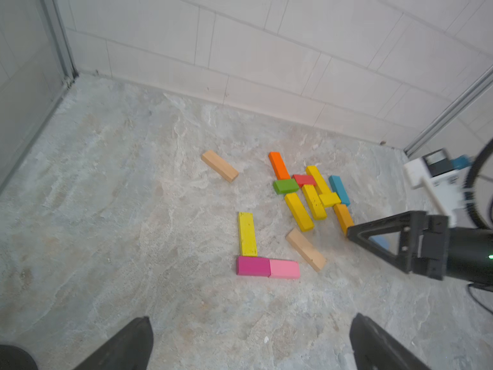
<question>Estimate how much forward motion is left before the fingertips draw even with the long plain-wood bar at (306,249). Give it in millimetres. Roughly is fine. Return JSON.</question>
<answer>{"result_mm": 276}</answer>
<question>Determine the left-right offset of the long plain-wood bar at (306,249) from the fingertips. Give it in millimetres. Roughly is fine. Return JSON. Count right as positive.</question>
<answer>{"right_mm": 105}</answer>
